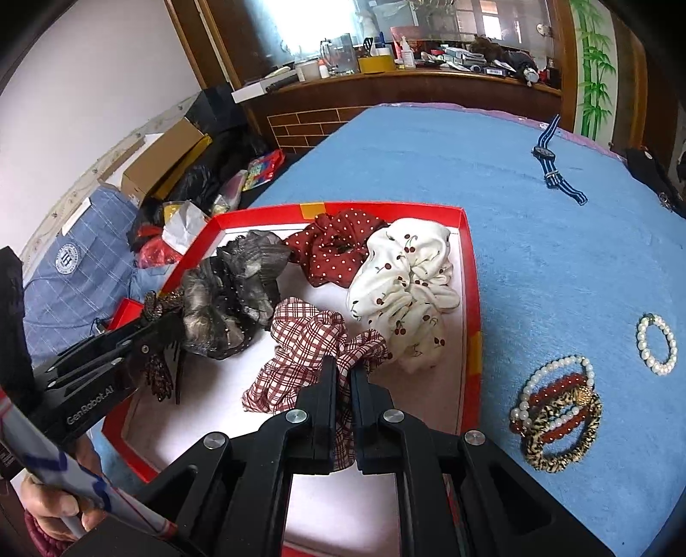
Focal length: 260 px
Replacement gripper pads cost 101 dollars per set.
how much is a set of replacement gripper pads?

A set of replacement gripper pads costs 101 dollars.

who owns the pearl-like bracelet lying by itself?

Can't tell from the photo

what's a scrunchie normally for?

Tying back hair

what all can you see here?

Scrunchies, a red-rimmed tray, beaded bracelets, a striped strap, a bed, a mirror, a cardboard box, and gripper jaws

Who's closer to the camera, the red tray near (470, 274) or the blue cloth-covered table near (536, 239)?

The red tray

